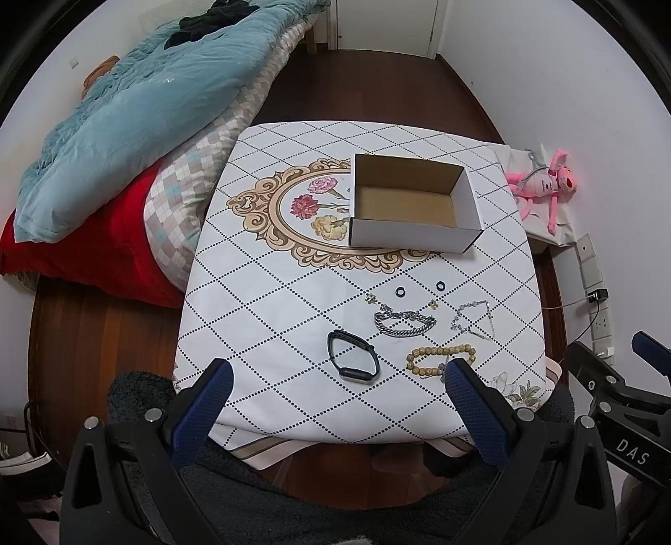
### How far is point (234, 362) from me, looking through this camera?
Approximately 30.8 cm

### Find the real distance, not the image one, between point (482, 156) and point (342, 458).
Approximately 85.3 cm

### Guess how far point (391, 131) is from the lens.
Approximately 45.4 cm

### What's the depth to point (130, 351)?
Approximately 72.2 cm

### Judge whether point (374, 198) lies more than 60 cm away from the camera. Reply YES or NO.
NO

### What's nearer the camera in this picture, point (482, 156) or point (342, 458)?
Point (482, 156)

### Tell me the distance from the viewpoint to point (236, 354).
Approximately 31.2 cm

